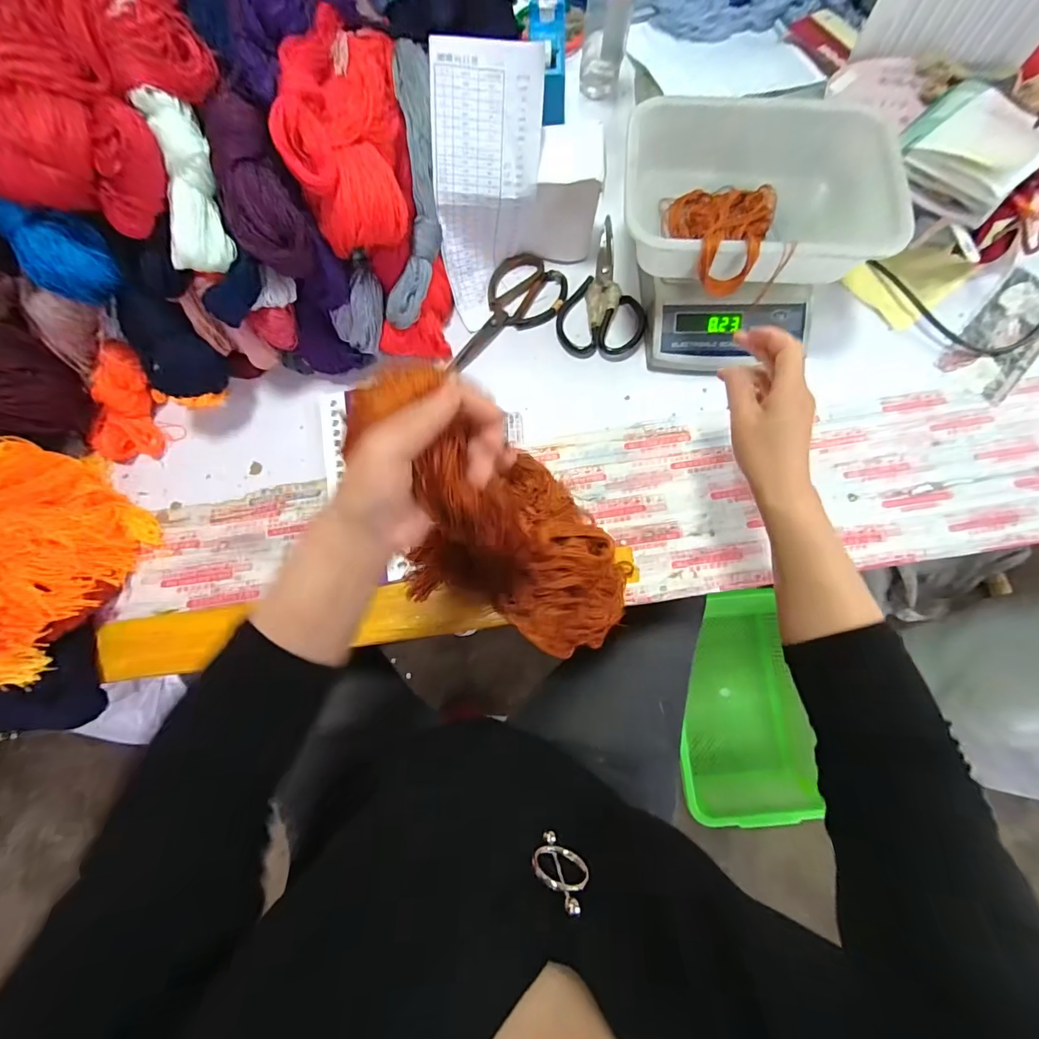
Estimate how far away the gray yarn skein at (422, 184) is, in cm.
51.3
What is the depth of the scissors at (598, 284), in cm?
59.8
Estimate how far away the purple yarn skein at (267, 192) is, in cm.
41.3
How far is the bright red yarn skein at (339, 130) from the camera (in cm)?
45.0
